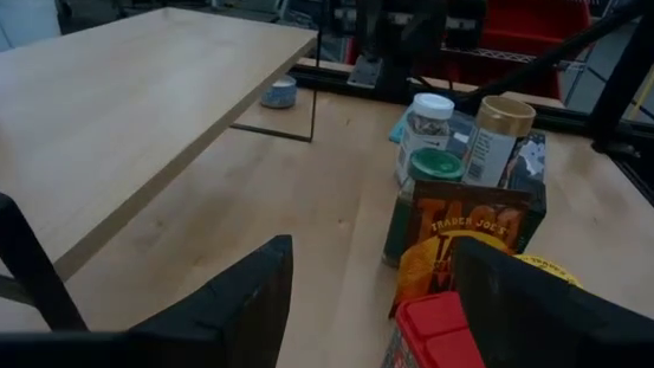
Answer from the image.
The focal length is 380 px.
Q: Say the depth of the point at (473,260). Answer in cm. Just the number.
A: 9
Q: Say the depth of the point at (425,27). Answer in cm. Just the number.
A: 42
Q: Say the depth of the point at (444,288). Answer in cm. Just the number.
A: 27
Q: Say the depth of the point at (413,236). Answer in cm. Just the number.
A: 26
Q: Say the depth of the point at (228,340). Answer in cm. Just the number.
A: 6
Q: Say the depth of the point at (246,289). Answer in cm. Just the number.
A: 7
